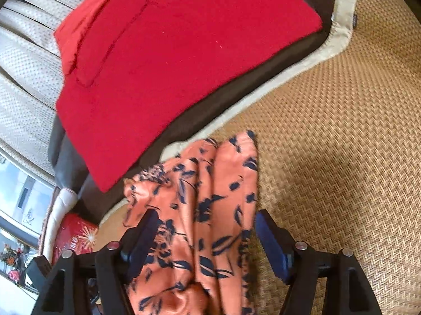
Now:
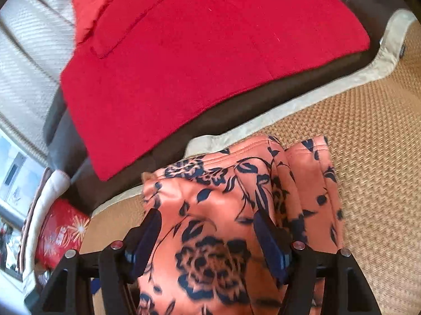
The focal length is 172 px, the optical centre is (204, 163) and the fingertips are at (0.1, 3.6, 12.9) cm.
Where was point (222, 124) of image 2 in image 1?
[189, 131]
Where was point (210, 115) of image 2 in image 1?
[178, 124]
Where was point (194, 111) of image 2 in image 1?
[164, 123]
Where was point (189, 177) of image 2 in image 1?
[154, 179]
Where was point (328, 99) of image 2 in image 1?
[271, 92]
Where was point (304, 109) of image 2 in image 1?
[250, 106]
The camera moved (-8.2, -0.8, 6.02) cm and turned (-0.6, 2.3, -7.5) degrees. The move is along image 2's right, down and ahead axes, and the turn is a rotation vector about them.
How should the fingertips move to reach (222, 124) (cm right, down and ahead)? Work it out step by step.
Same point in image 1: (189, 131)
Lens distortion: small
Corrected for the turn = (189, 131) rotated by (0.6, -2.3, 7.5) degrees = (186, 127)
Disparity in x = 186 - 222 = -36 px
Pixels from centre = 186 - 204 = -18 px
Depth = (focal length · move right - pixels from centre · move ahead) / disparity = (172 · (-8.2) - (-18) · 6.02) / (-36) = (-1410.4 - (-108.36)) / (-36) = -1302.04 / (-36) = 36.2 cm
Right of the camera = (x - centre x) · depth / focal length = (222 - 204) · 36.2 / 172 = 3.8 cm
Down from the camera = (y - centre y) · depth / focal length = (124 - 163) · 36.2 / 172 = -8.2 cm
From the fingertips = (right, down, depth) - fingertips = (3.8, -8.2, 36.2) - (0.1, 3.6, 12.9) = (3.7, -11.8, 23.3) cm
Between the fingers? no
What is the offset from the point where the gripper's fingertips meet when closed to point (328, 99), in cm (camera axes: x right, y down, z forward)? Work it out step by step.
Same point in image 1: (271, 92)
Lens distortion: too large to triangulate
Estimated depth ≈ 21.8 cm
Right of the camera ≈ 20.6 cm
Down from the camera ≈ -10.7 cm
From the fingertips = (right, down, depth) - fingertips = (20.6, -10.7, 21.8) - (0.1, 3.6, 12.9) = (20.5, -14.3, 8.9) cm
Between the fingers? no
